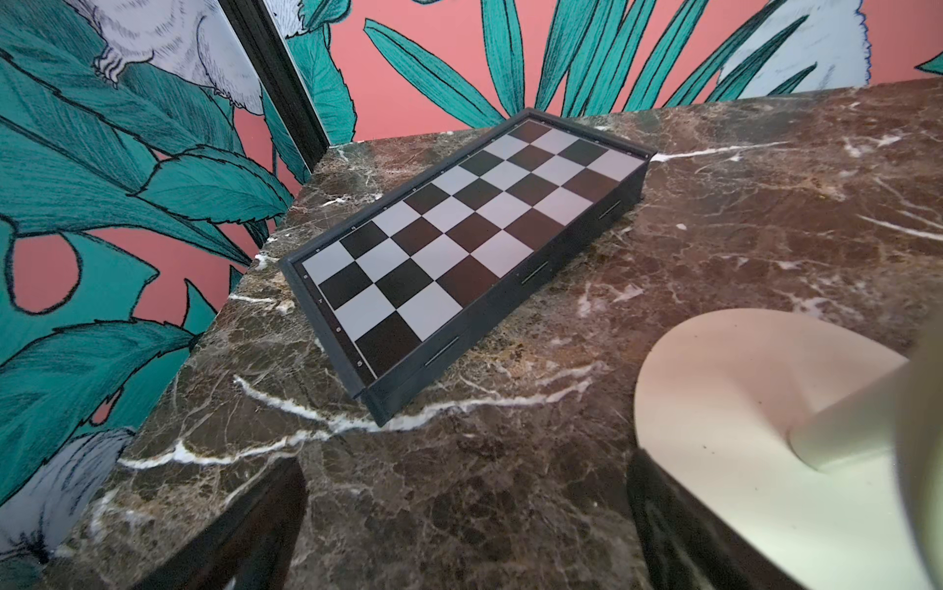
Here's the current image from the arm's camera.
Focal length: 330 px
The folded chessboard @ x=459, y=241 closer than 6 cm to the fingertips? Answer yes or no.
No.
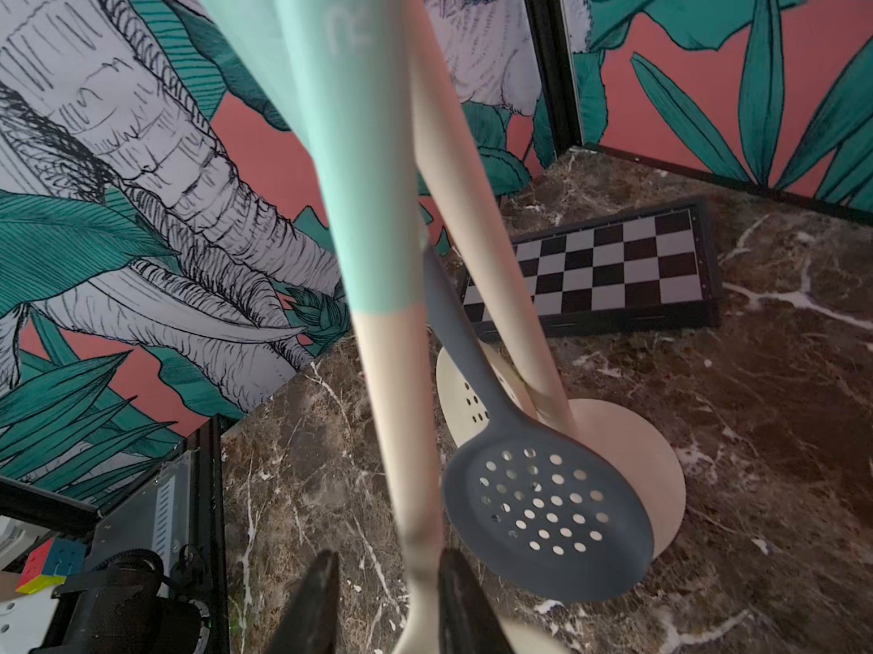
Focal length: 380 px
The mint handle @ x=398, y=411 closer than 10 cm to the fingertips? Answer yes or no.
Yes.
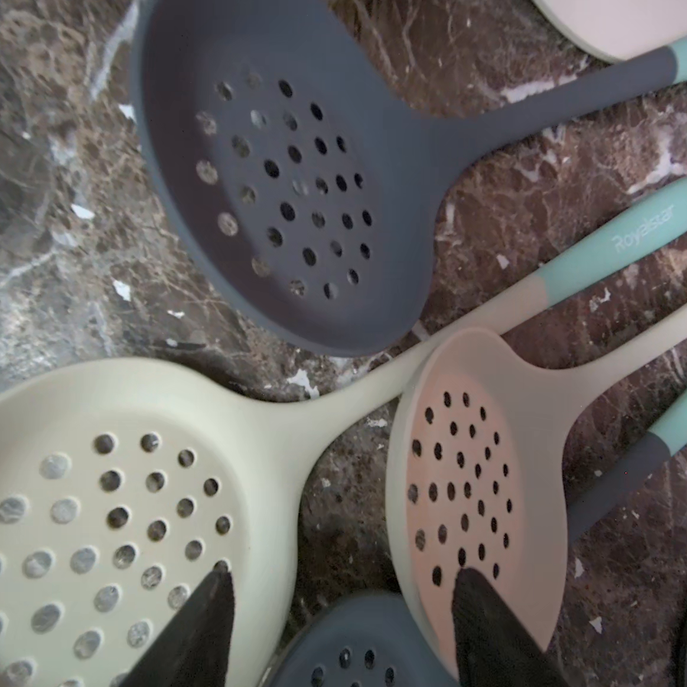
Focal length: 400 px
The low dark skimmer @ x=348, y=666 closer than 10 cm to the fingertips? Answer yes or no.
Yes.
